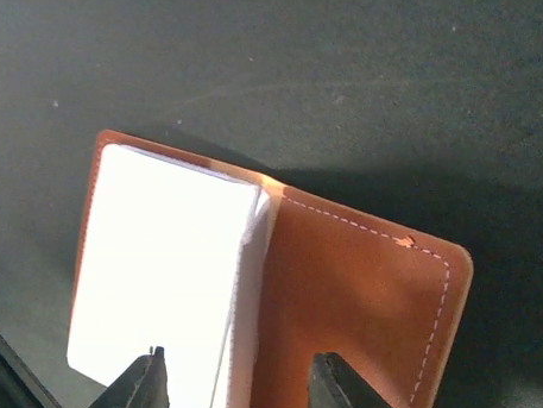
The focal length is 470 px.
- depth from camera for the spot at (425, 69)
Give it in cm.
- Roughly 13.1 cm.
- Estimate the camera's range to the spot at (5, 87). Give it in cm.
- Roughly 24.1 cm.
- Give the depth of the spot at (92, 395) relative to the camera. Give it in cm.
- Roughly 20.6 cm.
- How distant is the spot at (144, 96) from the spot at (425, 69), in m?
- Roughly 0.109 m.
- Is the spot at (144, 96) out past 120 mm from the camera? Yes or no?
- Yes.
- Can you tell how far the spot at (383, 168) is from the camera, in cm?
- Roughly 13.7 cm.
